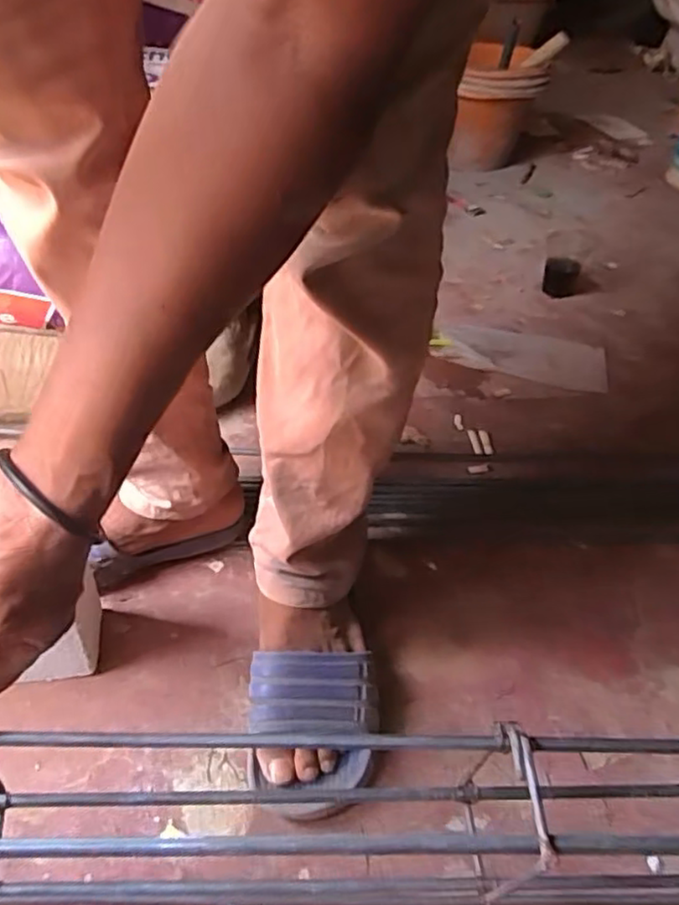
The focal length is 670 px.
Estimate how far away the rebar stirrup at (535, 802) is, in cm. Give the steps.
Endpoints: (515, 724), (497, 903)
Actual span ≈ 10.1 cm
Span in the image = √((515 − 497)² + (903 − 724)²) = 180 px
Depth = focal length × actual span / span in the image = 670 × 10.1 / 180 = 37.6 cm
